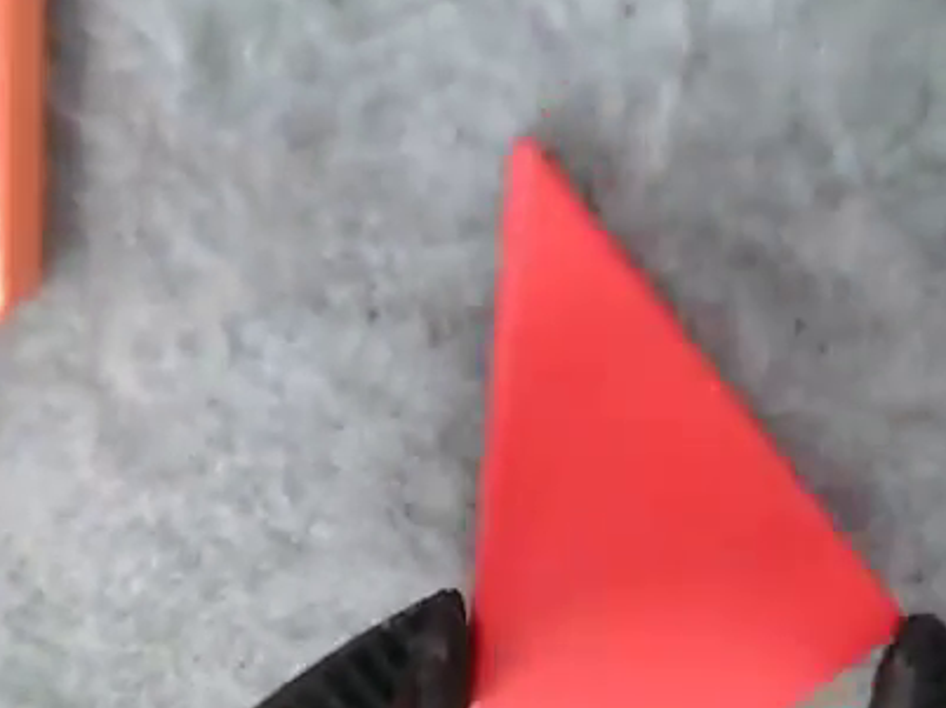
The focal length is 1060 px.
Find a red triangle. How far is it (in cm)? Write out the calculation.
Location: (669, 596)
Opposite edges: (478, 538), (869, 572)
Apparent size = √((869 − 478)² + (572 − 538)²) = 392 px
Physical size ≈ 4.4 cm
Distance = focal length × physical size / apparent size = 1060 × 4.4 / 392 = 11.9 cm
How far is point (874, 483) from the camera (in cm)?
12.0
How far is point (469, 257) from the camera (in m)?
0.110
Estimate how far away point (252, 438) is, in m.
0.120
